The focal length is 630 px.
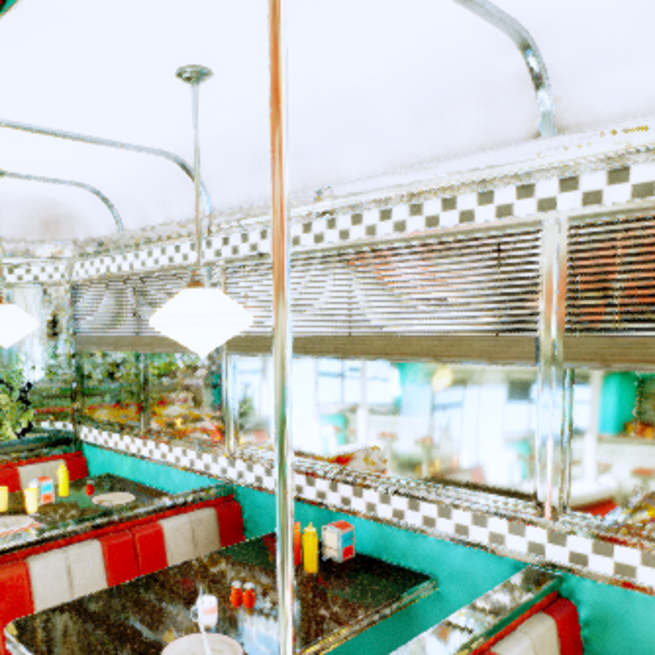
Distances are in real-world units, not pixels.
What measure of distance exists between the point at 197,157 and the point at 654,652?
2555 mm

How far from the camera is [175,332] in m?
2.37

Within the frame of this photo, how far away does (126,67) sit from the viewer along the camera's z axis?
2411mm

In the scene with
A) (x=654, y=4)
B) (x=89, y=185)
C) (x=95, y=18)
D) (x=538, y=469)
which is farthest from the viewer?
(x=89, y=185)

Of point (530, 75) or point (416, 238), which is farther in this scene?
point (416, 238)

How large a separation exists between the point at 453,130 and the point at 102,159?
2.06 metres

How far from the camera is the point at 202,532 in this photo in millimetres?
3601

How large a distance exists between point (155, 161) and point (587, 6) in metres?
2.39

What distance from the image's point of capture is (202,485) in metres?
4.12

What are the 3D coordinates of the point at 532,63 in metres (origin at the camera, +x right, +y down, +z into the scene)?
(0.70, -0.91, 2.46)

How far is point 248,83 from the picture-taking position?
267 cm

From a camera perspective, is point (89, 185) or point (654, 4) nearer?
point (654, 4)

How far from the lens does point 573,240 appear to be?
8.70ft

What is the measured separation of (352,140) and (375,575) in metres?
2.07

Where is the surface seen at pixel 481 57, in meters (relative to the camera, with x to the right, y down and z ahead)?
(0.54, -0.97, 2.52)

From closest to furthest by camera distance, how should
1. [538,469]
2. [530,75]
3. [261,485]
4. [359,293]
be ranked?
[530,75] < [538,469] < [359,293] < [261,485]

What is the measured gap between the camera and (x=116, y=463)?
484 cm

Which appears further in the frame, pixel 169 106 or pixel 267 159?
pixel 267 159

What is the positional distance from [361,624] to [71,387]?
3624 mm

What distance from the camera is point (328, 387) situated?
3.45m

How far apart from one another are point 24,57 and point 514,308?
2.12 metres

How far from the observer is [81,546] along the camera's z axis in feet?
9.91

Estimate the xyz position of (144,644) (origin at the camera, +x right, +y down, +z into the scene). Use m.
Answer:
(-0.71, 1.22, 2.24)
